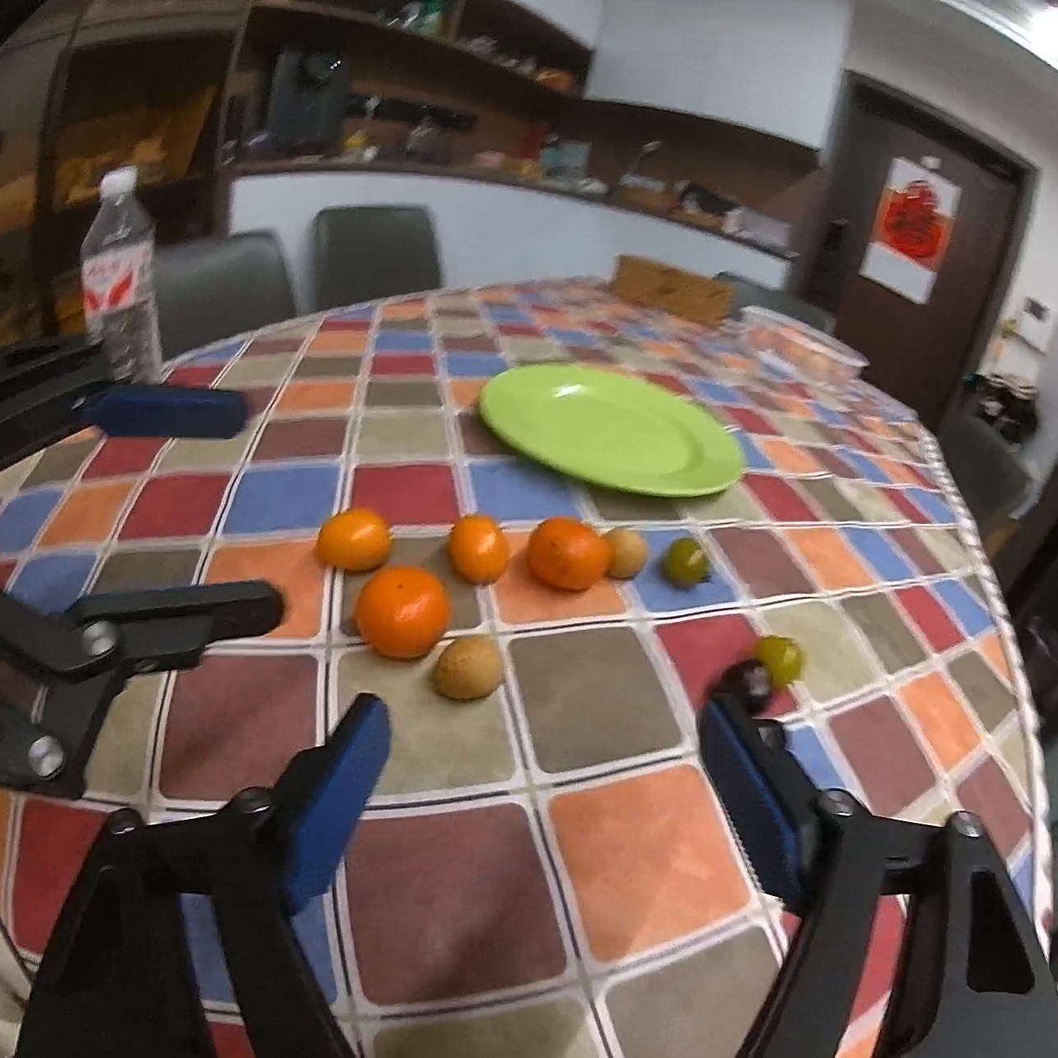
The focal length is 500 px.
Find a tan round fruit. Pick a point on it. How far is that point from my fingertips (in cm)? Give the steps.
Where the fingertips would meet: at (549, 699), depth ≈ 12.9 cm
Tan round fruit: at (466, 670), depth ≈ 18.9 cm
Ahead = object depth − fingertip depth = 18.9 − 12.9 = 6.0 cm
Right of the fingertips ≈ -3.1 cm
Down from the fingertips ≈ 0.6 cm
Straight-line distance = √(ahead² + right² + down²) = √(6.0² + (-3.1)² + 0.6²) = 6.8 cm
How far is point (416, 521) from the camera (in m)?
0.279
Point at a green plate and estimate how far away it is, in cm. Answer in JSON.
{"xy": [611, 431], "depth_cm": 40.8}
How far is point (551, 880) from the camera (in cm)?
14.8
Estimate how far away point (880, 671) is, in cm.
25.6
